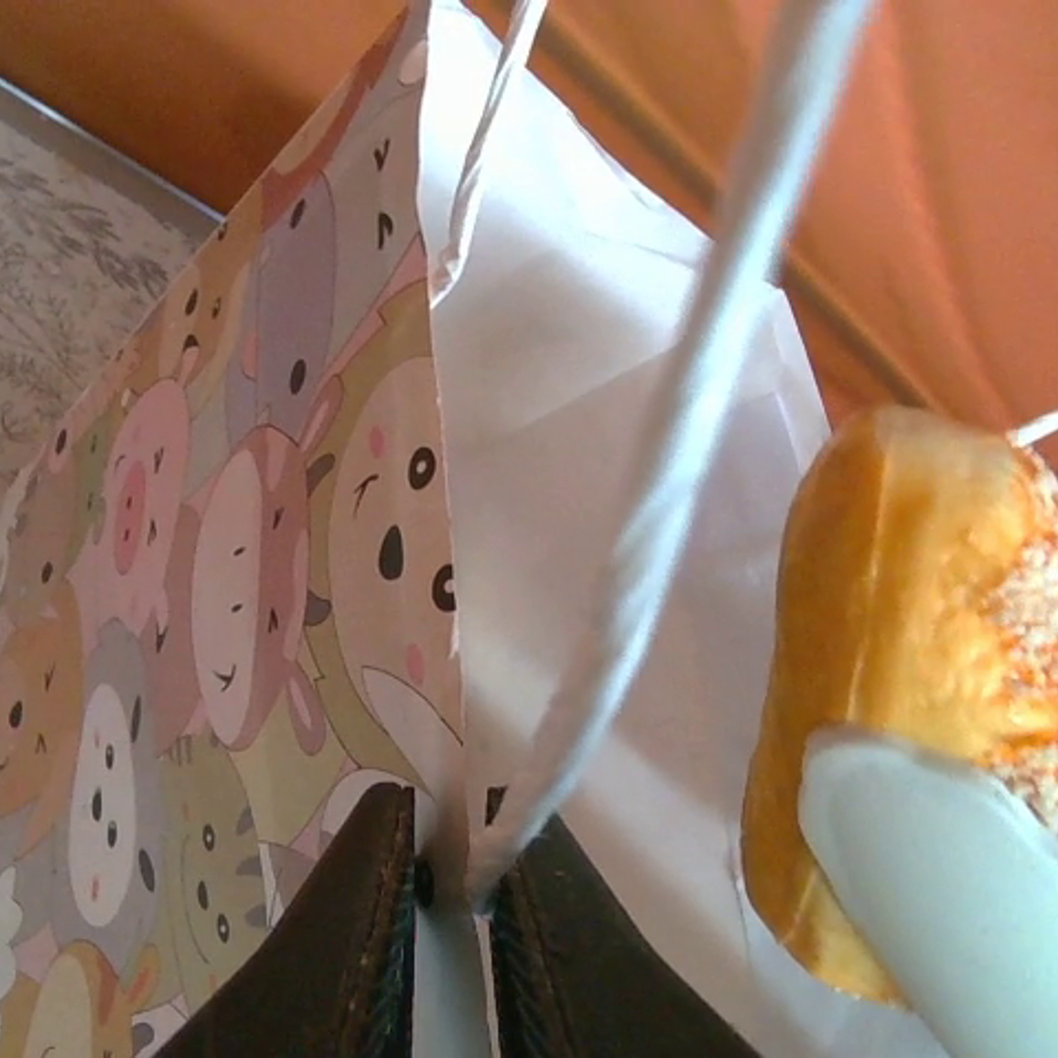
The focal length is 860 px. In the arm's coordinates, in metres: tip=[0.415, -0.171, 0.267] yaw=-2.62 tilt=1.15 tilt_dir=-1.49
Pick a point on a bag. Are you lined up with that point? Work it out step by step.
Bag: pixel (320, 474)
Spot straight below the gripper: (440, 825)
Gap right in the image ≈ -0.005 m
Gap up in the image ≈ 0.056 m
Image right, in the arm's axes = (cos(yaw), sin(yaw)) = (cos(-2.62), sin(-2.62)) = (-0.867, -0.498)
Image up, in the arm's axes = (-sin(yaw), cos(yaw)) = (0.498, -0.867)
Move = gap right × image right + gap up × image up = -0.005 × (-0.867, -0.498) + 0.056 × (0.498, -0.867) = (0.032, -0.046) m
Goal = tip + move = (0.415, -0.171) + (0.032, -0.046) = (0.447, -0.217) m
Distance to move = √(0.032² + (-0.046)²) = 0.056 m
Lined up (within 0.02 m)? 0.056 ≥ 0.02, so no
